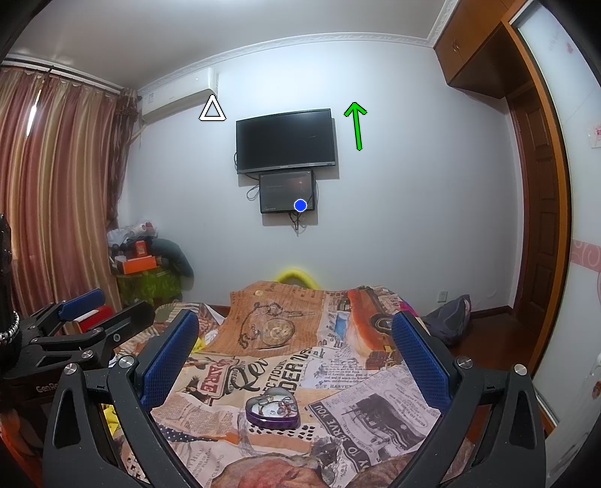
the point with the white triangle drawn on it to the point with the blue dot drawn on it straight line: 1.20 m
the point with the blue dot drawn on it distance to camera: 1.60 m
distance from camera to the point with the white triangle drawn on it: 1.67 m
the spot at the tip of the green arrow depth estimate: 1.47 m
